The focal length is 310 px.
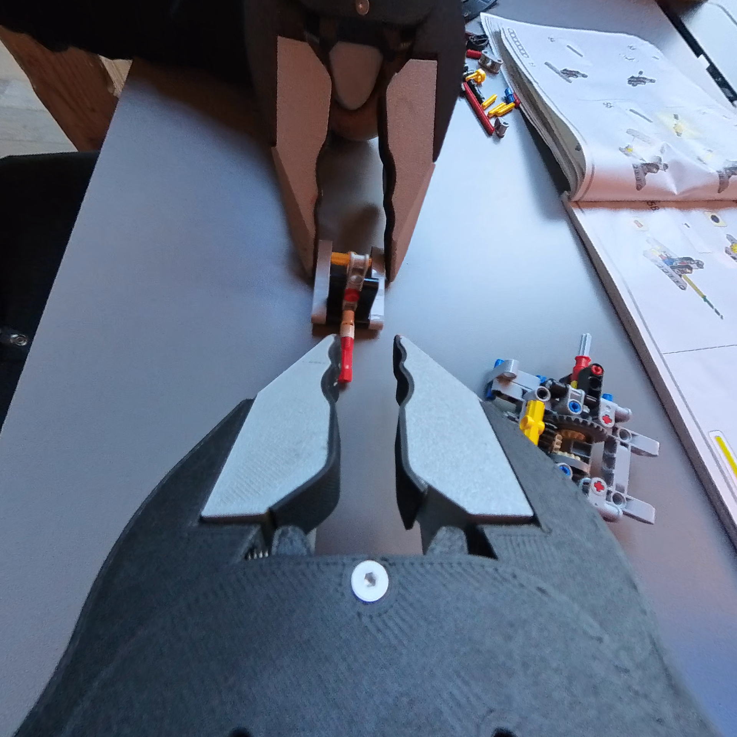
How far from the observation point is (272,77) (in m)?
0.139

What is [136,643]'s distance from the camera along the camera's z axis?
43mm

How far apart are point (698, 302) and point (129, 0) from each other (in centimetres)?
43.3

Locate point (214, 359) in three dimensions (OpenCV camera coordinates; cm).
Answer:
(-8.1, -0.5, 16.2)

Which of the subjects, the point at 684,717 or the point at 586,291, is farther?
the point at 586,291

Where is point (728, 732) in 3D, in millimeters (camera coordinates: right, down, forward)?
(153, 155, 131)

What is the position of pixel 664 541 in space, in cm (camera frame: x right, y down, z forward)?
(15.0, 8.8, 15.7)

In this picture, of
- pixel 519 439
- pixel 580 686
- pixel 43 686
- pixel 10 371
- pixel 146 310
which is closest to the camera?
pixel 580 686

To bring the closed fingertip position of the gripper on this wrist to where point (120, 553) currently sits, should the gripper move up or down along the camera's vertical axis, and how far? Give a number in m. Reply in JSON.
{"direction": "down", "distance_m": 0.048}

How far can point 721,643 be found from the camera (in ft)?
0.470

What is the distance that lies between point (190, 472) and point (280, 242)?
16.2cm

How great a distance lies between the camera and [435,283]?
19.8 centimetres

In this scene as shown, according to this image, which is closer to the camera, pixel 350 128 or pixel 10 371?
pixel 350 128

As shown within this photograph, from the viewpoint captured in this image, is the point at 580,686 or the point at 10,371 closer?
the point at 580,686

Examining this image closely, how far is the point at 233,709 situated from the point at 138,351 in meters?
0.166

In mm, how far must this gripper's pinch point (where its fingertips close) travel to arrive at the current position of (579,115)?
280

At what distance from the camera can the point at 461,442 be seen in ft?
0.265

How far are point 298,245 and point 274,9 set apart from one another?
3.70 inches

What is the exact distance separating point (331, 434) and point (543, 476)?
52 millimetres

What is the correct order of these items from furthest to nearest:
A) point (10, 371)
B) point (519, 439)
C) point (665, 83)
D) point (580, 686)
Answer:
point (665, 83)
point (10, 371)
point (519, 439)
point (580, 686)

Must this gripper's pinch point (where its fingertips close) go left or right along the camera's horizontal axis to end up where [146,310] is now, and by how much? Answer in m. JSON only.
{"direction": "left", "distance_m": 0.120}

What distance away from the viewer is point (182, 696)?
3.9 centimetres

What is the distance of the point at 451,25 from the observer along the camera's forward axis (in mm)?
141

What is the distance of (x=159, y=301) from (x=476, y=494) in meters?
0.184

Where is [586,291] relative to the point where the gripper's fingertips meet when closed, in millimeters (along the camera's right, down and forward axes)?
(150, -38, 59)

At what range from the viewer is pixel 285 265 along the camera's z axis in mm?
189

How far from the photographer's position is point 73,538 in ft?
0.417
